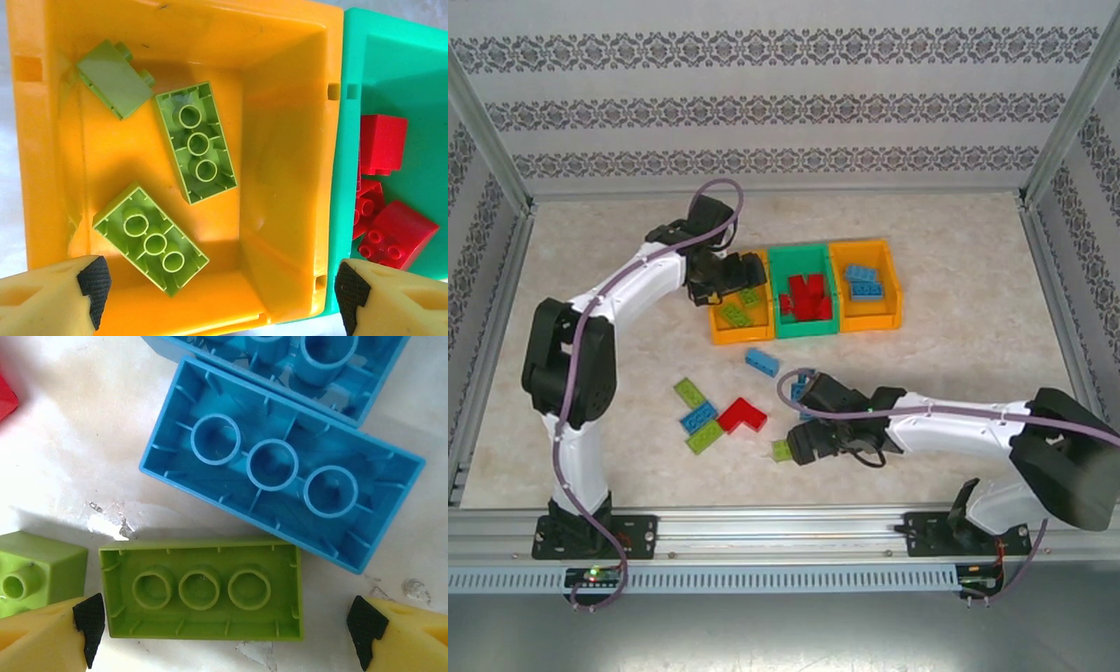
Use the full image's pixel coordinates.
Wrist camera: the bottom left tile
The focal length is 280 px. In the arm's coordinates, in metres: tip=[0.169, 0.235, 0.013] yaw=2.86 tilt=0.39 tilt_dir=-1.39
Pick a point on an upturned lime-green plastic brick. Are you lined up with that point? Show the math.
Upturned lime-green plastic brick: at (203, 589)
Where the gripper would land: (226, 610)
Gap right in the image ≈ -0.007 m
Gap up in the image ≈ 0.007 m
Image right, in the arm's axes = (cos(yaw), sin(yaw)) = (cos(2.86), sin(2.86)) = (-0.961, 0.278)
Image up, in the arm's axes = (-sin(yaw), cos(yaw)) = (-0.278, -0.961)
Move = gap right × image right + gap up × image up = -0.007 × (-0.961, 0.278) + 0.007 × (-0.278, -0.961) = (0.005, -0.009) m
New position = tip + move = (0.169, 0.235) + (0.005, -0.009) = (0.174, 0.226) m
Length of the move = √(0.005² + (-0.009)²) = 0.010 m
Lined up (within 0.02 m)? 0.010 < 0.02, so yes
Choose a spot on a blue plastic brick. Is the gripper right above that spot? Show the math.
Blue plastic brick: at (280, 469)
Where the gripper would land: (226, 610)
Gap right in the image ≈ 0.017 m
Gap up in the image ≈ 0.048 m
Image right, in the arm's axes = (cos(yaw), sin(yaw)) = (cos(2.86), sin(2.86)) = (-0.961, 0.278)
Image up, in the arm's axes = (-sin(yaw), cos(yaw)) = (-0.278, -0.961)
Move = gap right × image right + gap up × image up = 0.017 × (-0.961, 0.278) + 0.048 × (-0.278, -0.961) = (-0.030, -0.041) m
New position = tip + move = (0.169, 0.235) + (-0.030, -0.041) = (0.139, 0.194) m
Length of the move = √((-0.030)² + (-0.041)²) = 0.051 m
Lined up (within 0.02 m)? 0.051 ≥ 0.02, so no
